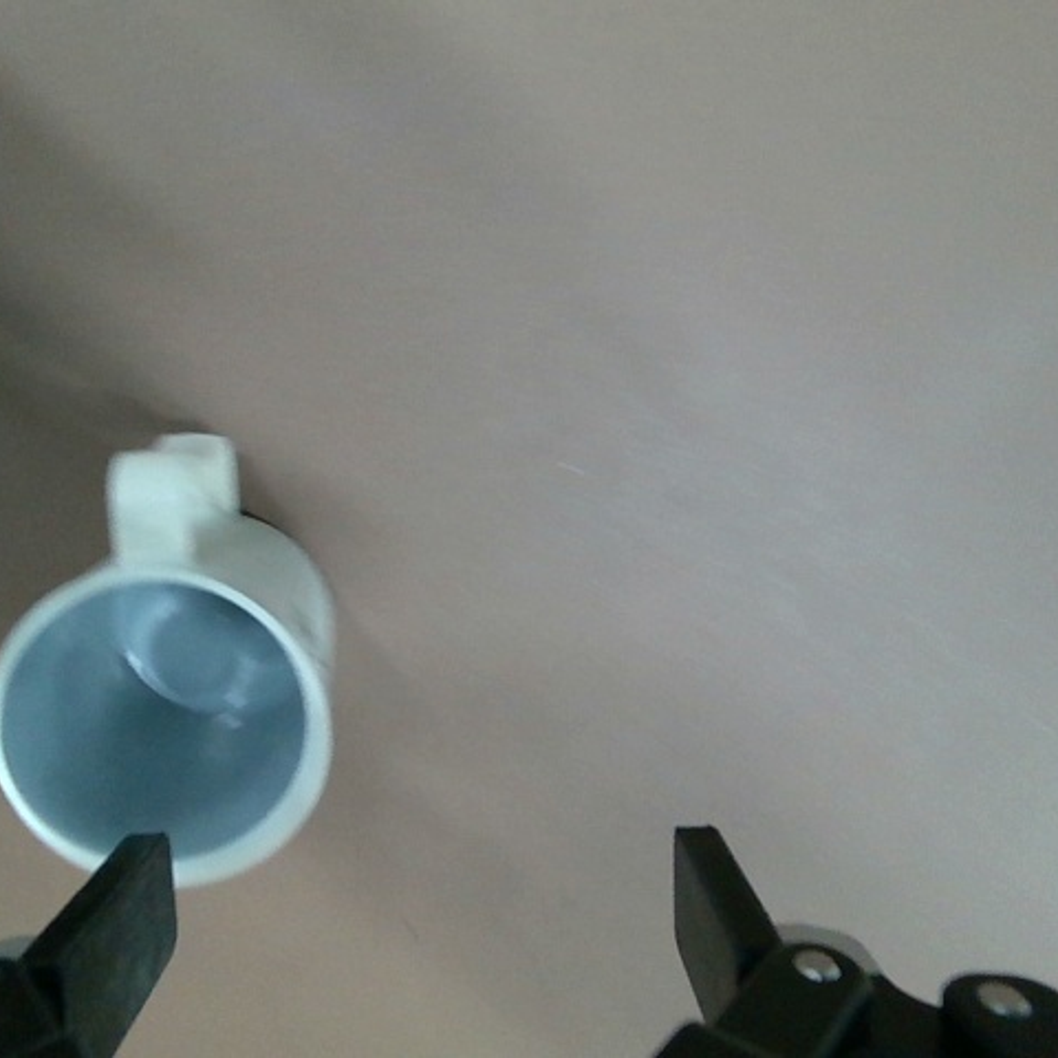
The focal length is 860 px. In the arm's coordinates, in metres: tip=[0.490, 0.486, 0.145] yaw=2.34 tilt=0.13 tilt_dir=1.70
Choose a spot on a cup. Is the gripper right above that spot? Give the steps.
Cup: at (157, 693)
Going straight down, the gripper lands at: (408, 620)
Error right in the image ~ -0.087 m
Error up in the image ~ -0.019 m
Image right, in the arm's axes = (cos(yaw), sin(yaw)) = (cos(2.34), sin(2.34)) = (-0.696, 0.718)
Image up, in the arm's axes = (-sin(yaw), cos(yaw)) = (-0.718, -0.696)
Move = error right * image right + error up * image up = -0.087 * (-0.696, 0.718) + (-0.019) * (-0.718, -0.696) = (0.074, -0.049) m
Target = tip + move = (0.490, 0.486) + (0.074, -0.049) = (0.564, 0.437) m
Length of the move = sqrt(0.074**2 + (-0.049)**2) = 0.089 m
Lined up (within 0.02 m)? 0.089 >= 0.02, so no
